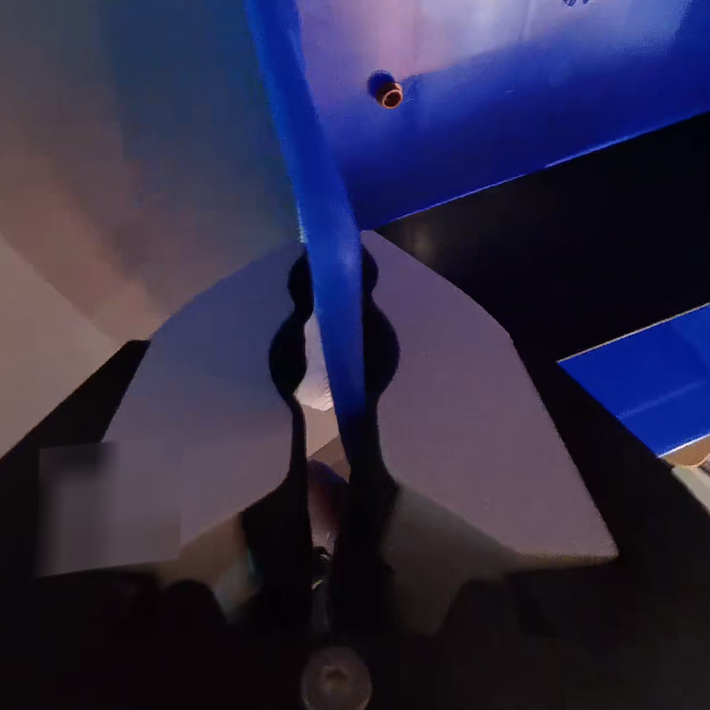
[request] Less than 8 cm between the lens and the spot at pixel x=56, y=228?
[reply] No.
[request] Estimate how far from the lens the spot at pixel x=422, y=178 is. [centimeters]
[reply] Approx. 18.1 cm.
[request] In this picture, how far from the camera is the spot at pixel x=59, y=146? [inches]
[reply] Approx. 4.8 in.
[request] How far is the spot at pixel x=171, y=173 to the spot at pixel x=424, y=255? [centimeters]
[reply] Approx. 8.4 cm.
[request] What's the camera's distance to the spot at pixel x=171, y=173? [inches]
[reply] Approx. 5.8 in.
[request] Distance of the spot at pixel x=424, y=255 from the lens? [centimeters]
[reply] Approx. 18.8 cm.
